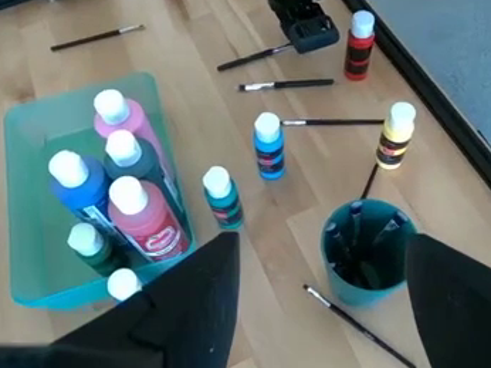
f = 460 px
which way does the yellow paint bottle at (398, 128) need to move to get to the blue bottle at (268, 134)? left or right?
left

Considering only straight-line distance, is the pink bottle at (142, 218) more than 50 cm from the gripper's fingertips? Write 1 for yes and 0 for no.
0

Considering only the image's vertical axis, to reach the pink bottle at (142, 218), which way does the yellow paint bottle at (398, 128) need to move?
down

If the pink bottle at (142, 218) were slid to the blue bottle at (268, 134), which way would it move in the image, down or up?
up

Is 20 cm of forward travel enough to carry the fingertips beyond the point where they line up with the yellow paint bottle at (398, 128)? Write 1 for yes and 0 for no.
0

